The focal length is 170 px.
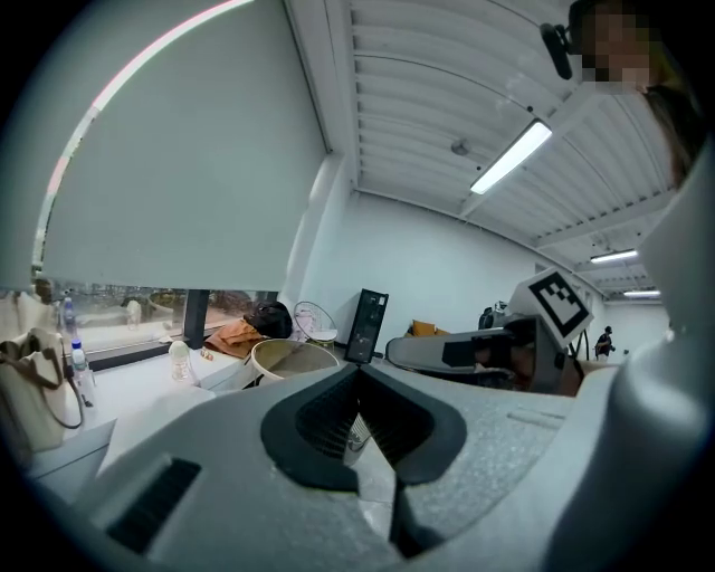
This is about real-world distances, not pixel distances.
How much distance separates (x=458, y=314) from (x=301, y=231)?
2.815m

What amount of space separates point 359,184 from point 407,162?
3.285 feet

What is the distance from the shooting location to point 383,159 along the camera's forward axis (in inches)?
88.24

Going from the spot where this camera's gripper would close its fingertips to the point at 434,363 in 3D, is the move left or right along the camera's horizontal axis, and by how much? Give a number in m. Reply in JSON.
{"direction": "right", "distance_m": 0.056}

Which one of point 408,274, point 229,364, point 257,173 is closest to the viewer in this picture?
point 229,364

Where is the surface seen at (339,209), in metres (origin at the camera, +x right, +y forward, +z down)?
(-0.282, 2.428, -1.055)

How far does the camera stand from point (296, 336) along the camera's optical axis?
5.078ft

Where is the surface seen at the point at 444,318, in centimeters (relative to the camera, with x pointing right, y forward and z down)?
(148.7, 270.4, 68.1)

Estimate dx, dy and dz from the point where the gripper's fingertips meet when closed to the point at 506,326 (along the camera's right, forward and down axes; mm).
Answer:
(116, 2, -14)

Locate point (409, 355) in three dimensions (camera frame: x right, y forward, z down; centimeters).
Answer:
(4.6, 14.2, 6.9)

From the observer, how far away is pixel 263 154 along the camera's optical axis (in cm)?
90.5

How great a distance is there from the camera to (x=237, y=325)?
3.614 ft

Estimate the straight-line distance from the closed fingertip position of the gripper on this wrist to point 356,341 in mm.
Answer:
2390

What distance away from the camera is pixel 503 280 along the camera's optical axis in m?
2.723

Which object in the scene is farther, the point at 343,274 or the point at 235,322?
the point at 343,274

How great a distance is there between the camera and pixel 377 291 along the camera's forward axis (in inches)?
110.11

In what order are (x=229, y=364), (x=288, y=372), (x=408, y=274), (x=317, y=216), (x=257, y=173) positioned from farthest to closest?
1. (x=408, y=274)
2. (x=317, y=216)
3. (x=288, y=372)
4. (x=257, y=173)
5. (x=229, y=364)

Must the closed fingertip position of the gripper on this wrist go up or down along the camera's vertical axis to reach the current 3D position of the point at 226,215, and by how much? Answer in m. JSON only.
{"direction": "up", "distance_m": 0.428}

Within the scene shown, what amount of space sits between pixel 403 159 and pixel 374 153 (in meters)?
0.436

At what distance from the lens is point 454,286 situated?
275.2cm

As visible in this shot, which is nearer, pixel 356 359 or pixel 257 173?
pixel 257 173

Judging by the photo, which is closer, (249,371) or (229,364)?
(229,364)

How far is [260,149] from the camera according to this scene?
862 mm

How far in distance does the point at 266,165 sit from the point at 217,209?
1.670 ft

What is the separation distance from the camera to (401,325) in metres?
2.725

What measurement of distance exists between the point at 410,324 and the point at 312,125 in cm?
299.9

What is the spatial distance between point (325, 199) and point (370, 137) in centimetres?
111.8
